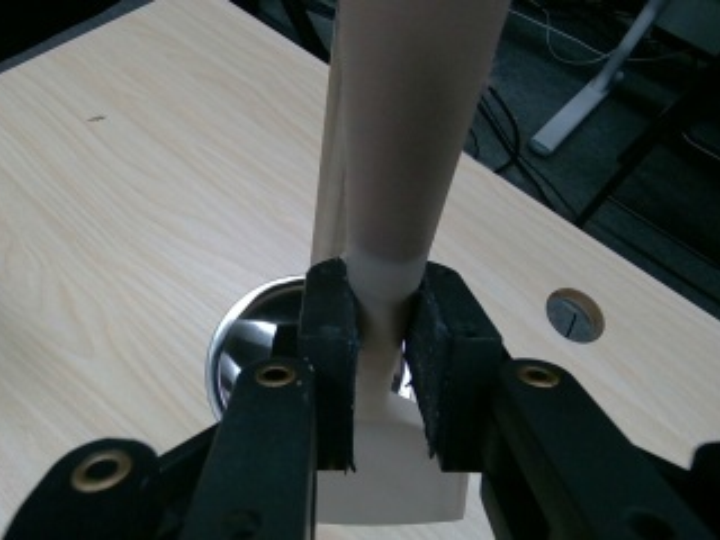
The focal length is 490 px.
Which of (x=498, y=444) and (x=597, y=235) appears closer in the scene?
(x=498, y=444)

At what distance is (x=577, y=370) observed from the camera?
39.2 cm

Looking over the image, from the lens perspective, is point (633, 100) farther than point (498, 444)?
Yes

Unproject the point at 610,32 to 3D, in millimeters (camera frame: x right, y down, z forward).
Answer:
(947, -899, 1884)

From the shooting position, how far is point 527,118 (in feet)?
5.17

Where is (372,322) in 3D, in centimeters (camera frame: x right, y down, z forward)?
(0.2, 1.0, 9.4)

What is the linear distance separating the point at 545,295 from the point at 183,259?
0.30 m

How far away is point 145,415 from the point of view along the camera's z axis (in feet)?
1.07

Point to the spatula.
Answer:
(410,113)

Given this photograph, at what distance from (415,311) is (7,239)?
1.320 feet

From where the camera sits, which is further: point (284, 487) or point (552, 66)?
point (552, 66)

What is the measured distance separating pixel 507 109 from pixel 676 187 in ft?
1.79

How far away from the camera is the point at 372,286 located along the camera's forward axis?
0.09 m

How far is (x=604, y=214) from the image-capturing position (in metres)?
1.39

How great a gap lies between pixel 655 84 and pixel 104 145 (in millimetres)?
1888

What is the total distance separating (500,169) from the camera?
1429 mm

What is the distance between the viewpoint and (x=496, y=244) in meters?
0.44

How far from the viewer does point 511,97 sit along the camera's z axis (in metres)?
1.62
